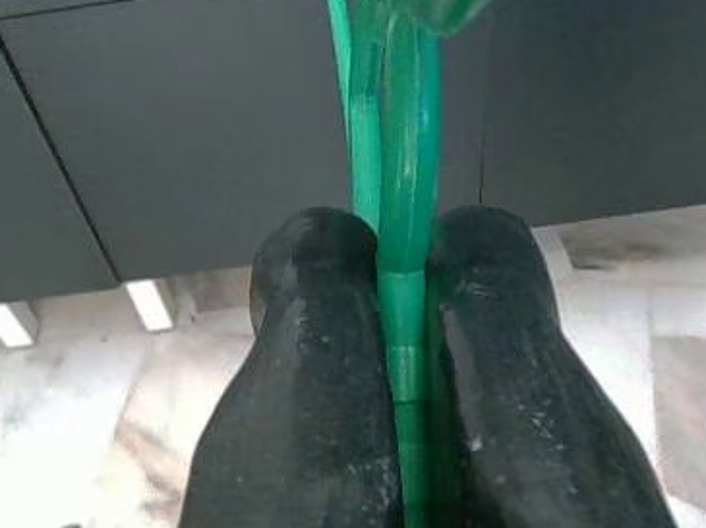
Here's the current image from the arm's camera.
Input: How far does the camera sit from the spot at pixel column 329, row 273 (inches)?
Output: approximately 3.1 in
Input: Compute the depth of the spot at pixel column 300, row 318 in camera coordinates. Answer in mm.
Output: approximately 71 mm
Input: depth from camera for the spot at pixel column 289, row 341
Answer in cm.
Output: approximately 6.9 cm
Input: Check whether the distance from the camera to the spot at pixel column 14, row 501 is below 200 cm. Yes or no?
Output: yes
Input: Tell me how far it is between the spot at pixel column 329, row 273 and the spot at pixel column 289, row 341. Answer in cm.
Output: approximately 1.2 cm
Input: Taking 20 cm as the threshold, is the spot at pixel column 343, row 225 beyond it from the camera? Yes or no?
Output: no
